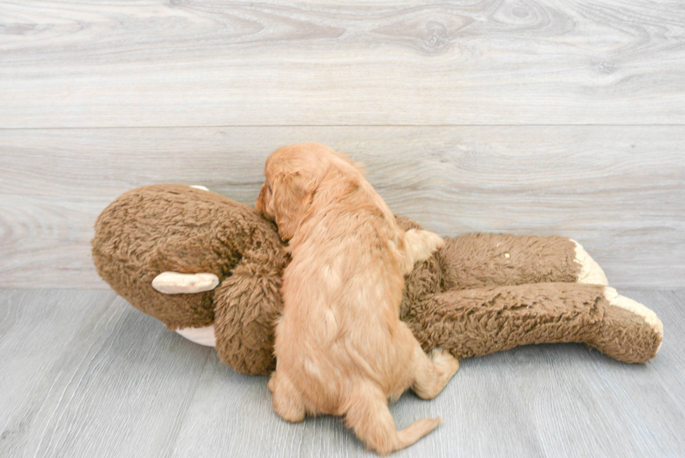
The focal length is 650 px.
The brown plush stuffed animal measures 7.8 inches across.
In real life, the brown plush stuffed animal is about 22.0 inches long.
